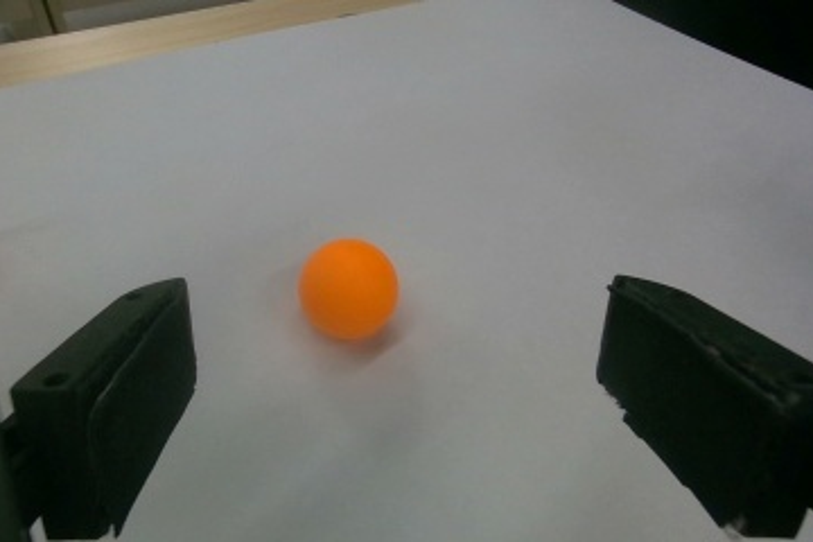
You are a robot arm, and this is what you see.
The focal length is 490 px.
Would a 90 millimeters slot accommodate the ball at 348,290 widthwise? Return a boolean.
true
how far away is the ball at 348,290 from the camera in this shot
roughly 0.182 meters
